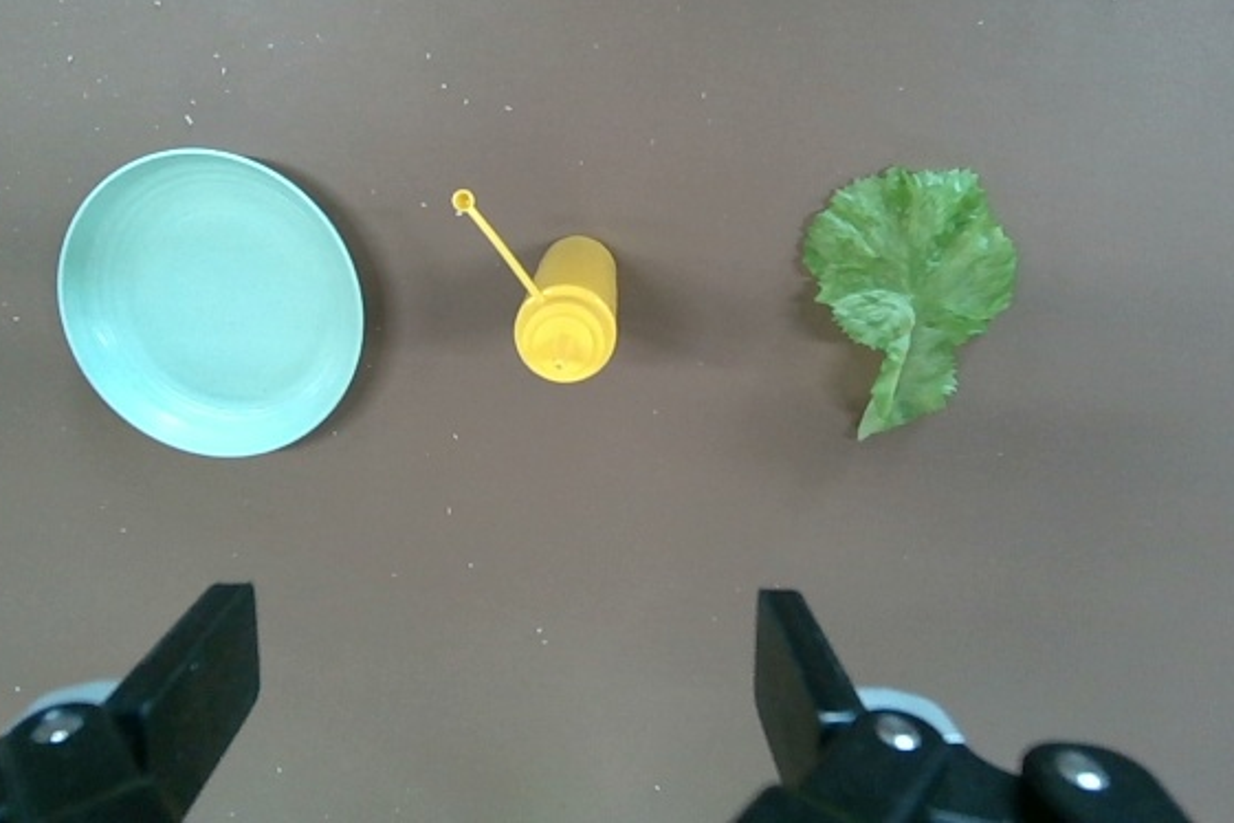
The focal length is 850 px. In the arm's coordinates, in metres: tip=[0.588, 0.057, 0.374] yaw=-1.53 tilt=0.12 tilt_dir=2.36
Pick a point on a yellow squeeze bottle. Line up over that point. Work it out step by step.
Yellow squeeze bottle: at (568, 333)
Spot straight below the gripper: (586, 330)
Error right in the picture ≈ -0.008 m
Error up in the picture ≈ -0.002 m
Picture right, in the arm's axes = (cos(yaw), sin(yaw)) = (cos(-1.53), sin(-1.53)) = (0.041, -0.999)
Picture up, in the arm's axes = (-sin(yaw), cos(yaw)) = (0.999, 0.041)
Move = error right × picture right + error up × picture up = -0.008 × (0.041, -0.999) + (-0.002) × (0.999, 0.041) = (-0.002, 0.008) m
New position = tip + move = (0.588, 0.057) + (-0.002, 0.008) = (0.586, 0.065) m
Distance to move = √((-0.002)² + 0.008²) = 0.008 m
Lined up before the move (within 0.02 m)? 0.008 < 0.02, so yes
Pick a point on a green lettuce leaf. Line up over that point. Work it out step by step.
Green lettuce leaf: at (909, 256)
Spot straight below the gripper: (586, 330)
Error right in the picture ≈ 0.186 m
Error up in the picture ≈ 0.012 m
Picture right, in the arm's axes = (cos(yaw), sin(yaw)) = (cos(-1.53), sin(-1.53)) = (0.041, -0.999)
Picture up, in the arm's axes = (-sin(yaw), cos(yaw)) = (0.999, 0.041)
Move = error right × picture right + error up × picture up = 0.186 × (0.041, -0.999) + 0.012 × (0.999, 0.041) = (0.020, -0.185) m
New position = tip + move = (0.588, 0.057) + (0.020, -0.185) = (0.608, -0.128) m
Distance to move = √(0.020² + (-0.185)²) = 0.186 m
Lined up before the move (within 0.02 m)? 0.186 ≥ 0.02, so no
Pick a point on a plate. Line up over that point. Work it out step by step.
Plate: at (210, 304)
Spot straight below the gripper: (586, 330)
Error right in the picture ≈ -0.253 m
Error up in the picture ≈ -0.019 m (as if seen from straight overhead; perspective puts the point's pixel above the landing spot)
Picture right, in the arm's axes = (cos(yaw), sin(yaw)) = (cos(-1.53), sin(-1.53)) = (0.041, -0.999)
Picture up, in the arm's axes = (-sin(yaw), cos(yaw)) = (0.999, 0.041)
Move = error right × picture right + error up × picture up = -0.253 × (0.041, -0.999) + (-0.019) × (0.999, 0.041) = (-0.029, 0.252) m
New position = tip + move = (0.588, 0.057) + (-0.029, 0.252) = (0.559, 0.309) m
Distance to move = √((-0.029)² + 0.252²) = 0.254 m
Lined up before the move (within 0.02 m)? 0.254 ≥ 0.02, so no
